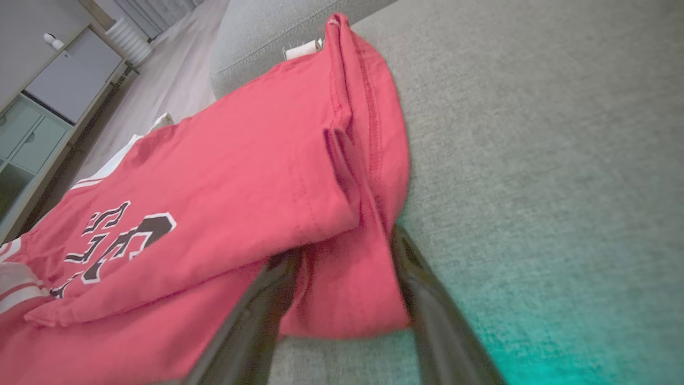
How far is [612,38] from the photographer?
101mm

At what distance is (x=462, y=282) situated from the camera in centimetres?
8.2

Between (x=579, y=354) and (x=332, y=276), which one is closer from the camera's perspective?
(x=579, y=354)

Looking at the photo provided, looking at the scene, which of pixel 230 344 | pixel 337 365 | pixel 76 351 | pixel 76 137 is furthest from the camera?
pixel 76 137

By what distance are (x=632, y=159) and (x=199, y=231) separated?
0.167m

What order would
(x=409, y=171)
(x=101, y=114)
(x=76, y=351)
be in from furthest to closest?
(x=101, y=114) → (x=76, y=351) → (x=409, y=171)

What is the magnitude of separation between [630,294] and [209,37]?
8.220ft

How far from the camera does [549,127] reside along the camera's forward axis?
0.308ft

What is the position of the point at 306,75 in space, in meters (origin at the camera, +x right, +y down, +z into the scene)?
(-0.026, -0.101, 0.190)

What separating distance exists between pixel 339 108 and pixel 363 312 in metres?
0.101

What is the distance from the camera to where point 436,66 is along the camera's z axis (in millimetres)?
135

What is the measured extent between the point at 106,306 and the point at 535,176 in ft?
0.642

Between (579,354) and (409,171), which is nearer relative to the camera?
(579,354)

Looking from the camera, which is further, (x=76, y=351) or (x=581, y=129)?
(x=76, y=351)

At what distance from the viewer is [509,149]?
9.6 cm

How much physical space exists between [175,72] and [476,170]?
2.358 meters

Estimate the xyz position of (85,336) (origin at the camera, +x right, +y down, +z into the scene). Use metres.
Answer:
(-0.145, 0.069, 0.141)

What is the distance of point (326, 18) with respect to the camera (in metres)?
0.378

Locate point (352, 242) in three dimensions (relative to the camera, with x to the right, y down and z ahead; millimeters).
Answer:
(4, 11, 99)

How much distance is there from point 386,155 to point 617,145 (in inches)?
3.04

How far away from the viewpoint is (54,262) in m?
0.215

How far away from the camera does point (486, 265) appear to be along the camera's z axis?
81mm

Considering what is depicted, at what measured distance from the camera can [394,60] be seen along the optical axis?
6.11 inches
